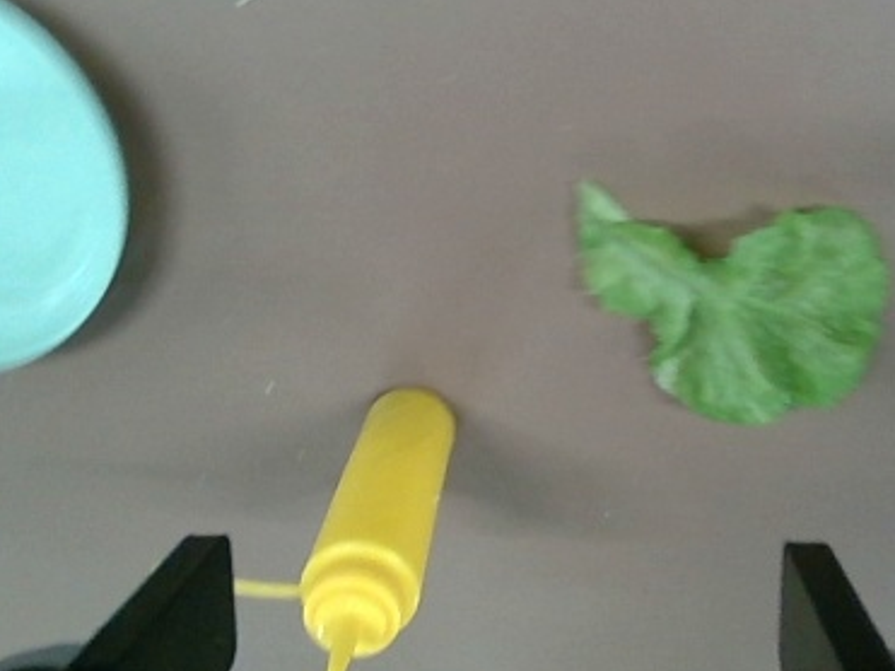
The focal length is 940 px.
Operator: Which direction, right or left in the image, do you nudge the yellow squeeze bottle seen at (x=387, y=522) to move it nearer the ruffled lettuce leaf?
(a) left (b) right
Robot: (b) right
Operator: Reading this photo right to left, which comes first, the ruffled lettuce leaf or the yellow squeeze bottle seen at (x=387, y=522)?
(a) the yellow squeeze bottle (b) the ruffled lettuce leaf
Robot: (b) the ruffled lettuce leaf
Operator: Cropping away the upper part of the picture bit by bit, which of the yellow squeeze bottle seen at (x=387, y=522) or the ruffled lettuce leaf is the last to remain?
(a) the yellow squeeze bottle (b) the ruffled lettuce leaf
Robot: (a) the yellow squeeze bottle
